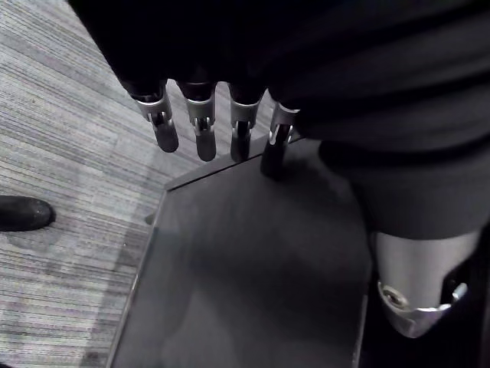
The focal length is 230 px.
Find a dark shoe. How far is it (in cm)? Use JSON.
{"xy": [23, 212], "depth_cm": 43.7}
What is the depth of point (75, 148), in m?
0.51
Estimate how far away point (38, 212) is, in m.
0.45
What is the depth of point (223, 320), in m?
0.17
